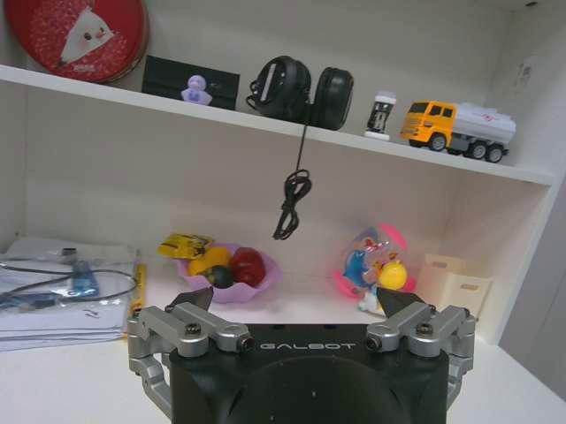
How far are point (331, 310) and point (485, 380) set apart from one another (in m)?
0.28

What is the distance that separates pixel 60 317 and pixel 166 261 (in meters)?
0.28

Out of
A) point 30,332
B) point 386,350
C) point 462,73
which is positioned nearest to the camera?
point 386,350

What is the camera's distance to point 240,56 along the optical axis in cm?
68.5

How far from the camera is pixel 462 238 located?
791 mm

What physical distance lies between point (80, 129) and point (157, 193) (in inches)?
7.59

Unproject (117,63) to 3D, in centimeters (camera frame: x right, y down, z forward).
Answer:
(-27.9, -26.3, 58.9)

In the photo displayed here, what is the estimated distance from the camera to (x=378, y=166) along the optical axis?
31.10 inches

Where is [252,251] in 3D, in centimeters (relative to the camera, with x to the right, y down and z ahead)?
(-5.5, 7.4, 71.4)

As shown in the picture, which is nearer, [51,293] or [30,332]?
[30,332]

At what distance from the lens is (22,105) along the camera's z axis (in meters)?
0.65

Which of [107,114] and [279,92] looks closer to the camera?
[279,92]

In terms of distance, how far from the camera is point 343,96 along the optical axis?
0.53 meters

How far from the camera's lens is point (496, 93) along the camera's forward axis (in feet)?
2.45

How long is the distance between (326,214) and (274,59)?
38.3cm

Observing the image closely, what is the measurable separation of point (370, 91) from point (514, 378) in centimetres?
60.0

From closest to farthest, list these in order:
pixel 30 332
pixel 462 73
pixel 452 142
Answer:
pixel 30 332 < pixel 452 142 < pixel 462 73

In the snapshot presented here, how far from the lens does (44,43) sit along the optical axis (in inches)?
22.41

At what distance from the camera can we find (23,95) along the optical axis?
64.9cm

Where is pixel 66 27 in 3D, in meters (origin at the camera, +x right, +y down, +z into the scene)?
(-0.352, -0.312, 0.567)

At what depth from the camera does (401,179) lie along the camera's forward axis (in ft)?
2.65

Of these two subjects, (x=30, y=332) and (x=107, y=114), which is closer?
(x=30, y=332)

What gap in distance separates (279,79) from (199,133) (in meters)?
0.27
